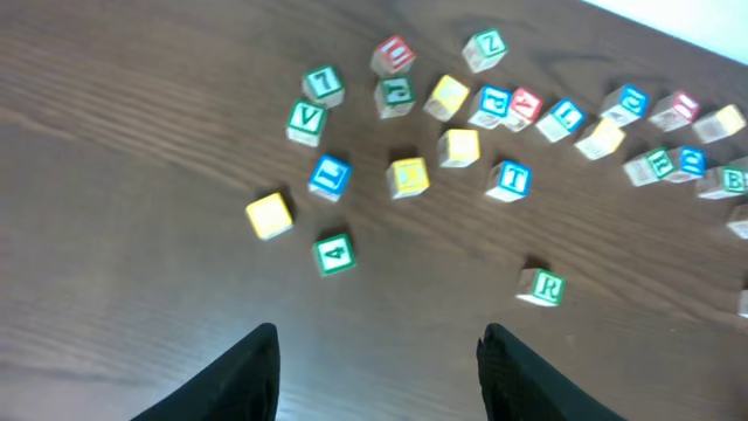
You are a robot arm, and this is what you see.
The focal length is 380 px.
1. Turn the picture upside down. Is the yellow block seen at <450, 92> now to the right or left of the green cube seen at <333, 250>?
Left.
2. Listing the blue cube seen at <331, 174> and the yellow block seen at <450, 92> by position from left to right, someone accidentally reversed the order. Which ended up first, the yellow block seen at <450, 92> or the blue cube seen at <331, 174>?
The yellow block.
